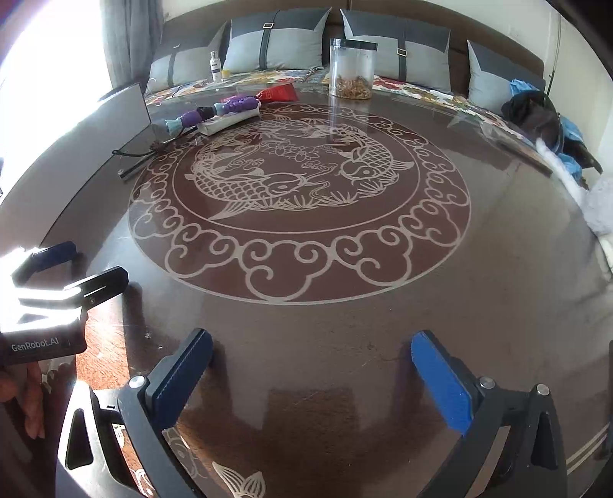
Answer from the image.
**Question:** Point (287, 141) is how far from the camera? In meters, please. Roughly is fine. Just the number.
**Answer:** 0.23

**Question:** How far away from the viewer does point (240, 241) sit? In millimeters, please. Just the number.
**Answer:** 151

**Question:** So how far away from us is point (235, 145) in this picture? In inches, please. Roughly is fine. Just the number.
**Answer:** 9

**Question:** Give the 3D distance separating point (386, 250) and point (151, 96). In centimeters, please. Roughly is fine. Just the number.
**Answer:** 163

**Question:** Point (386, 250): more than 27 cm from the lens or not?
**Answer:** No.

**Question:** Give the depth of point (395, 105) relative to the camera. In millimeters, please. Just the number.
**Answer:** 341

